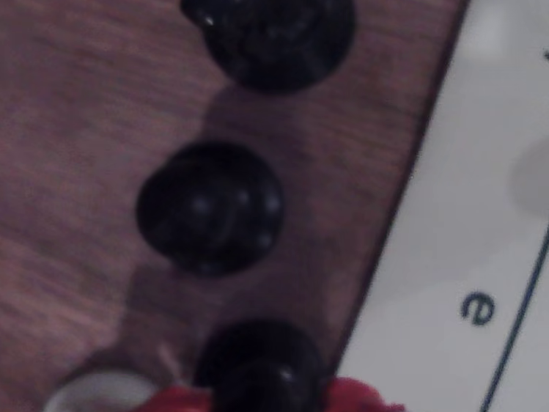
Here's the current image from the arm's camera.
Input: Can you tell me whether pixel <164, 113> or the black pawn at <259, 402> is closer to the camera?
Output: The black pawn at <259, 402>.
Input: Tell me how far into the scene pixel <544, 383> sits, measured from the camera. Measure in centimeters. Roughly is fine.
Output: About 12 cm.
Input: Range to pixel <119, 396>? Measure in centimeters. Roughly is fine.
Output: About 12 cm.
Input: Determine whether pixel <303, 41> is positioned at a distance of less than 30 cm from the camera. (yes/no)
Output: Yes.
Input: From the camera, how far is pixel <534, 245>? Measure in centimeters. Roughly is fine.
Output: About 12 cm.
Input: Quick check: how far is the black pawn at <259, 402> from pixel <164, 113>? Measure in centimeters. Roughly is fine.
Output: About 5 cm.
